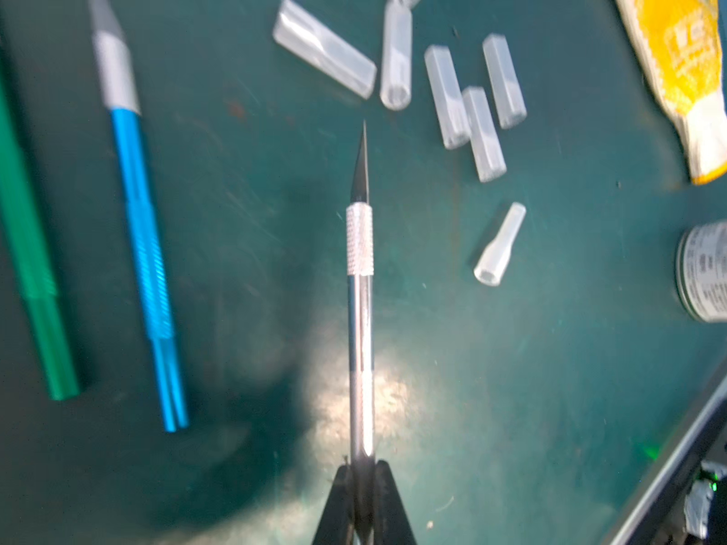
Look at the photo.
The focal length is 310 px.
- How much distance separates the camera from point 460,432 in centimeters? Roughly is fine. Leave out the unit.
= 14
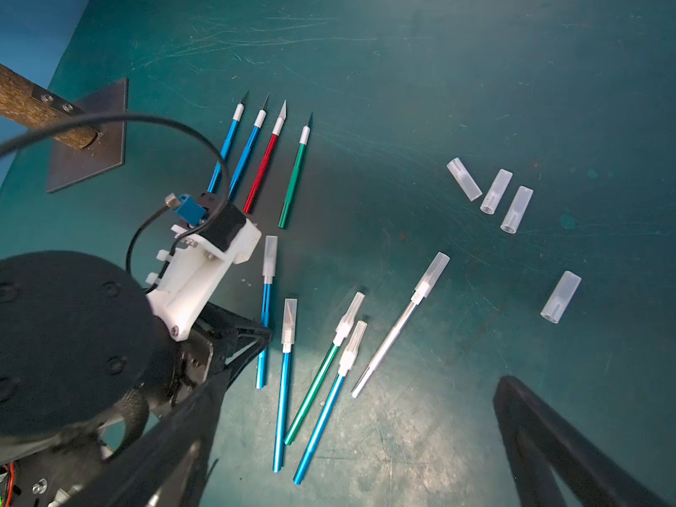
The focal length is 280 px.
- How much distance separates the camera from the carving knives at pixel 294,175 in centimeters? Roughly is fine. Leave out the unit.
= 32
